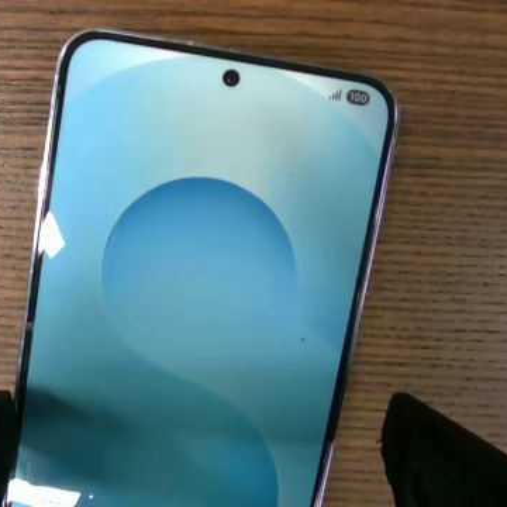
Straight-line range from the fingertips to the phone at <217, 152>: 5.5 centimeters.
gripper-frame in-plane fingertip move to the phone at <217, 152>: Right by 0.3 centimeters; up by 5.0 centimeters.
